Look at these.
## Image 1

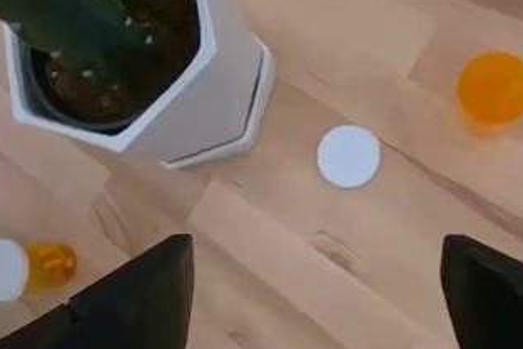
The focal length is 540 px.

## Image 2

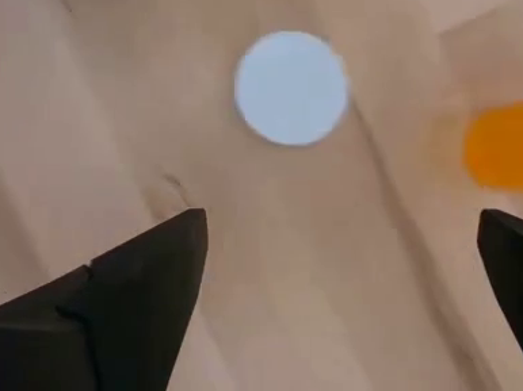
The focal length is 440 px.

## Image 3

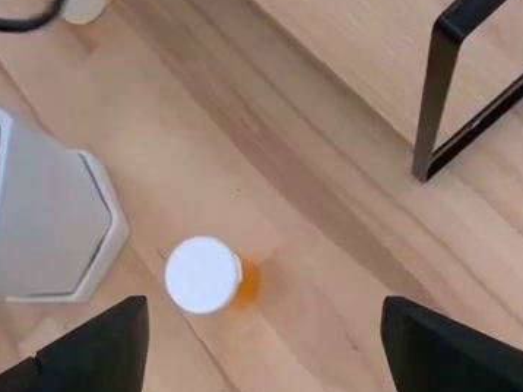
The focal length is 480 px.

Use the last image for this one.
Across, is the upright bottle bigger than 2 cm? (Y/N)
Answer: Y
